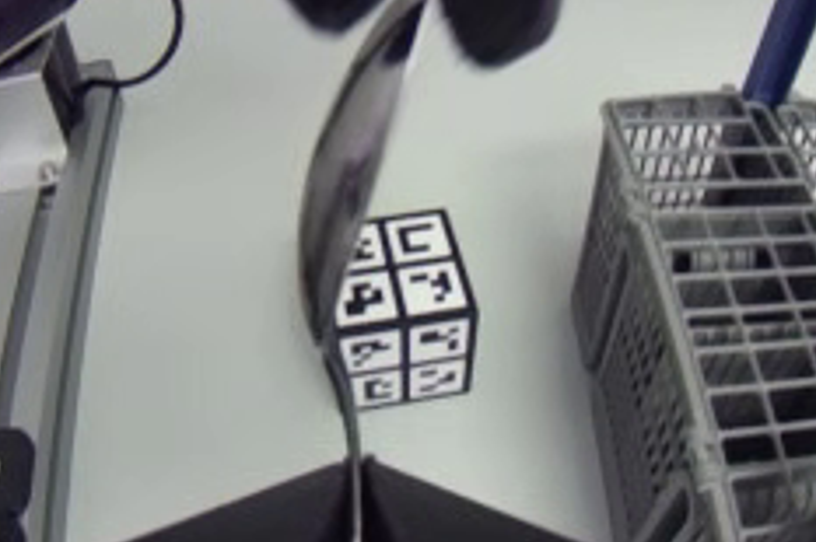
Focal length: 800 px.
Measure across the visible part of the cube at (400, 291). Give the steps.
Real size ≈ 8.1 cm
Opposite edges: (389, 216), (417, 399)
Size in the image = √((417 - 389)² + (399 - 216)²) = 185 px
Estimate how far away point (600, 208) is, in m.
0.326
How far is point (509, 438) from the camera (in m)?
0.343
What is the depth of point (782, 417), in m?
0.221
